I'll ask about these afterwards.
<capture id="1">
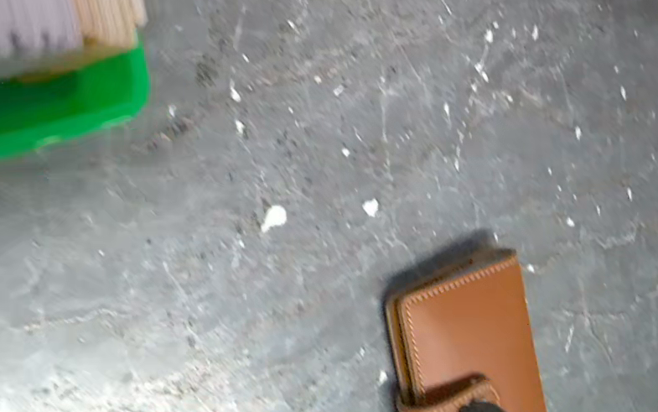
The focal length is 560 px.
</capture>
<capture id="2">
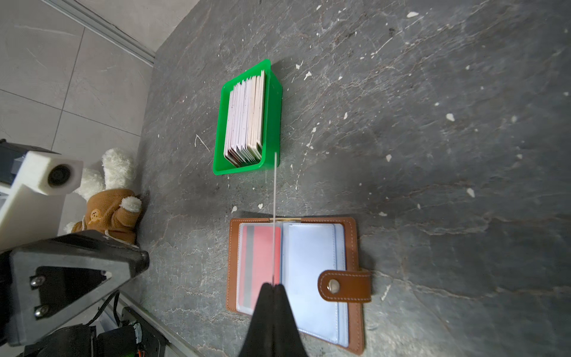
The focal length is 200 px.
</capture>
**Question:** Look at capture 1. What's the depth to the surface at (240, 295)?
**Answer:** Close to 23.2 centimeters.

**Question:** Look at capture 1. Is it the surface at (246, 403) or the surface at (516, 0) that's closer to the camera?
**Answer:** It's the surface at (246, 403).

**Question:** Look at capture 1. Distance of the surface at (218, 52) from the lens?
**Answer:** Approximately 21.7 centimeters.

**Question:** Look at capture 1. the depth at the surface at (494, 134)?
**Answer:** The surface at (494, 134) sits about 32.2 centimeters away.

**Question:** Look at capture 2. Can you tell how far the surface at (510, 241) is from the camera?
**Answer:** Roughly 12.8 centimeters from the viewpoint.

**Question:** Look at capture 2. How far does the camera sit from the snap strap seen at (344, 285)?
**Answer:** The snap strap seen at (344, 285) sits about 15.5 centimeters away.

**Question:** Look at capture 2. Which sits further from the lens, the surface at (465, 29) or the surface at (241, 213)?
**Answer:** The surface at (241, 213) is farther.

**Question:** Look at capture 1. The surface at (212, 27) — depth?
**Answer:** The camera is 21.5 centimeters from the surface at (212, 27).

